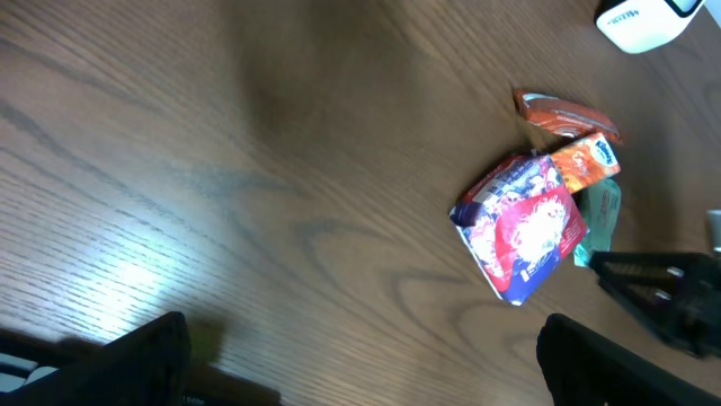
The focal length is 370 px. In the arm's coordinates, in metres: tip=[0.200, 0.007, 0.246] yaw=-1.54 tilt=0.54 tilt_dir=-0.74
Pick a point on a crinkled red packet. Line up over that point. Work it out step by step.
Crinkled red packet: at (564, 117)
Where the gripper would land: (252, 219)
Gap right in the picture ≈ 0.341 m
Gap up in the picture ≈ 0.110 m
Picture right, in the arm's axes = (cos(yaw), sin(yaw)) = (cos(-1.54), sin(-1.54)) = (0.031, -1.000)
Picture up, in the arm's axes = (-sin(yaw), cos(yaw)) = (1.000, 0.031)
Move = gap right × picture right + gap up × picture up = 0.341 × (0.031, -1.000) + 0.110 × (1.000, 0.031) = (0.121, -0.338) m
New position = tip + move = (0.200, 0.007) + (0.121, -0.338) = (0.321, -0.331) m
Length of the move = √(0.121² + (-0.338)²) = 0.359 m
Already lined up (within 0.02 m)? 0.359 ≥ 0.02, so no
